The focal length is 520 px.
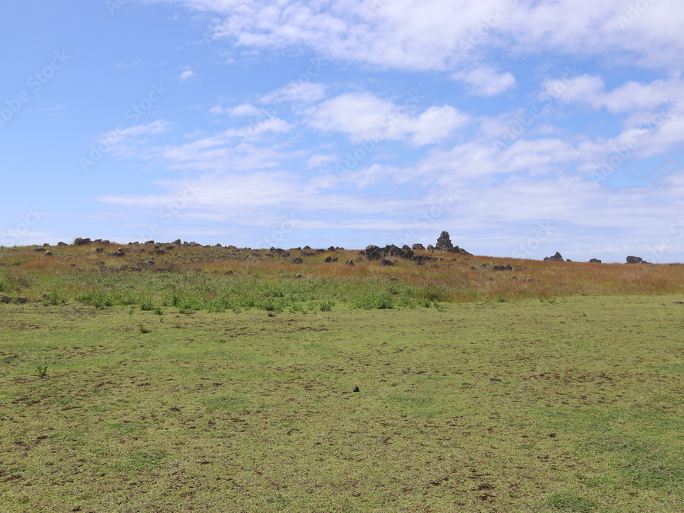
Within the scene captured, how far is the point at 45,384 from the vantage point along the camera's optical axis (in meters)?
6.92

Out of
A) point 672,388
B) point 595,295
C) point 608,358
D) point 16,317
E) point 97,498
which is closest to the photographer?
point 97,498

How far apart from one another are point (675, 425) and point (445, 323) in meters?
7.42

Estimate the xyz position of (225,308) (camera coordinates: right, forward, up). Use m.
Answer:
(-3.40, 14.85, -1.50)

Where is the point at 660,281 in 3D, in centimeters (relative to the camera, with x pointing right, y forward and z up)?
(1411, 2329, -110)

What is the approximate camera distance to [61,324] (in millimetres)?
11657

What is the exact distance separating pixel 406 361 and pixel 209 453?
15.0 ft

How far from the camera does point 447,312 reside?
15.1m

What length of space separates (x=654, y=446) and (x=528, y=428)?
1.12 m

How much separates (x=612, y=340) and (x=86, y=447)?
32.5 feet

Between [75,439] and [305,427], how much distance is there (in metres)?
2.27

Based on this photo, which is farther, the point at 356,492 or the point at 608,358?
the point at 608,358

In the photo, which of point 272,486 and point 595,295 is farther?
point 595,295

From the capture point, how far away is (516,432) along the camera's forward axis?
17.5 ft

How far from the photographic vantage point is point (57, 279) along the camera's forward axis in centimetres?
2037

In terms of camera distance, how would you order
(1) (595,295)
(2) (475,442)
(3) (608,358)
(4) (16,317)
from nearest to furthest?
(2) (475,442) → (3) (608,358) → (4) (16,317) → (1) (595,295)

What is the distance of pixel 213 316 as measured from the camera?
534 inches

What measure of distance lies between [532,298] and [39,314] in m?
16.0

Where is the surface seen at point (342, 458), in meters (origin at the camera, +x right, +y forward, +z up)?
(0.01, 4.61, -1.80)

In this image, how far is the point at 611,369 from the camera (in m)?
8.24

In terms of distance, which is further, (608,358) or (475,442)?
(608,358)

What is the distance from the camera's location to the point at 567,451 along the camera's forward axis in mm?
4832

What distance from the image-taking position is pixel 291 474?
427 cm
